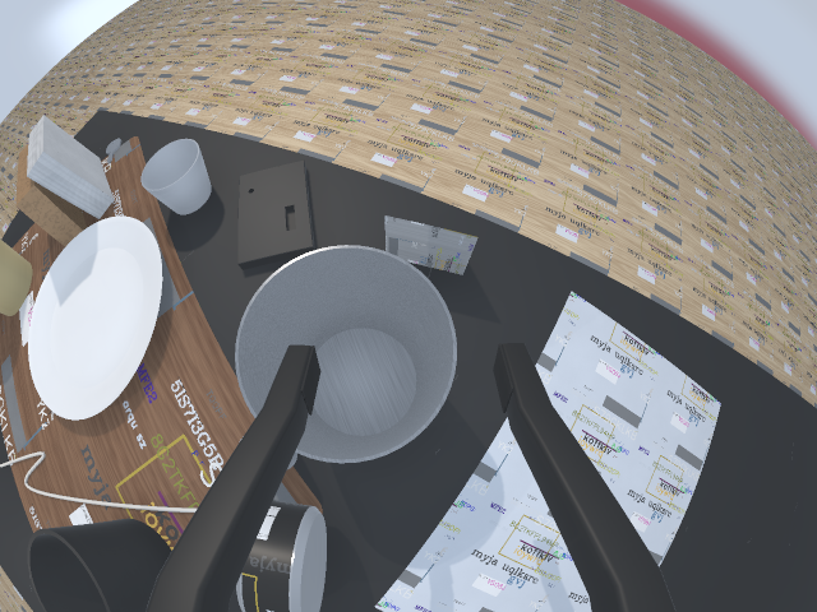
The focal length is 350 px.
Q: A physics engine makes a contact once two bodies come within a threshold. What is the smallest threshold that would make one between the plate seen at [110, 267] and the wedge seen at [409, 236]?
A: 195 millimeters
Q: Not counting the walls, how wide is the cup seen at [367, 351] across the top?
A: 97 millimeters
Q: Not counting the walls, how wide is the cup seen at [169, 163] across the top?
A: 62 millimeters
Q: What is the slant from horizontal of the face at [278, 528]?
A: 53°
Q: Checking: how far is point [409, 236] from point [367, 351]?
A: 87 millimeters
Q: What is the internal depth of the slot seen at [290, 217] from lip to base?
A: 6 millimeters
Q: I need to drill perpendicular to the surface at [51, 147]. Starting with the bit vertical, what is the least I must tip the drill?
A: 78°
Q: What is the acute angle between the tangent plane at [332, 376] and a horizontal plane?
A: 0°
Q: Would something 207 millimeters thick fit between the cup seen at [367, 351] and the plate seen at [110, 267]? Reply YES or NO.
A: NO
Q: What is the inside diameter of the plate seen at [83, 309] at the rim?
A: 205 millimeters
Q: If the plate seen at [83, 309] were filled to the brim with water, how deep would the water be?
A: 12 millimeters
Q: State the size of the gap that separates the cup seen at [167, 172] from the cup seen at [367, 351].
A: 180 millimeters
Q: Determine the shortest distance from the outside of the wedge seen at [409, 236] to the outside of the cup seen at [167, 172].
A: 185 millimeters
